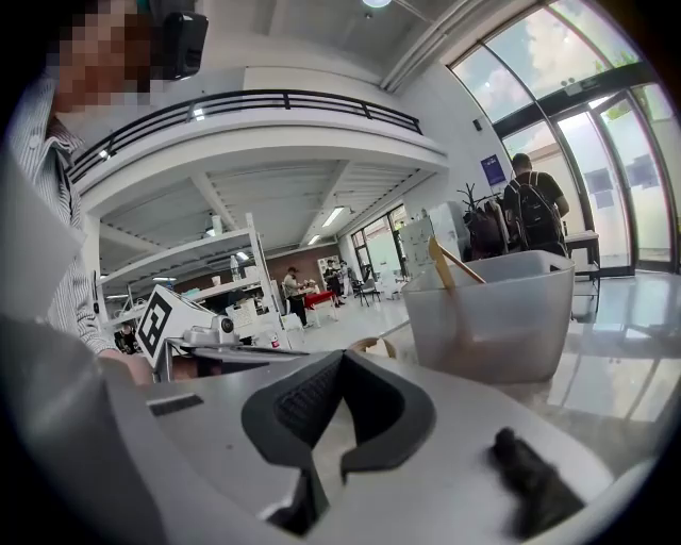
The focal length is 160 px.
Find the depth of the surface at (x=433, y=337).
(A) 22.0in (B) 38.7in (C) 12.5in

C

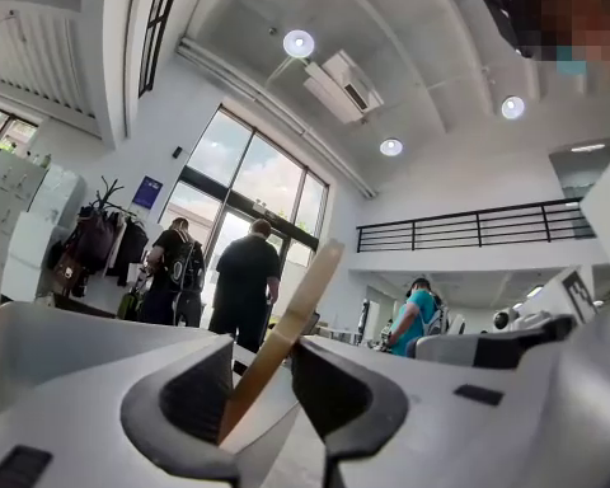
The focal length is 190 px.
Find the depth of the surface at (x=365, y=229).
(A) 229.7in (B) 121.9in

A

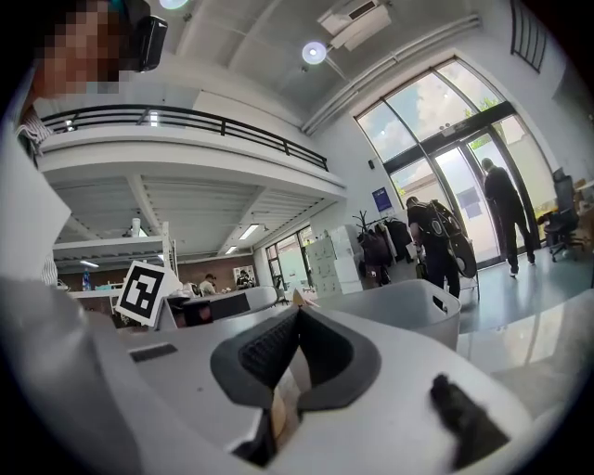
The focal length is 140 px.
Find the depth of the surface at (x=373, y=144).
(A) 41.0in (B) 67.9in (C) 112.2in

C

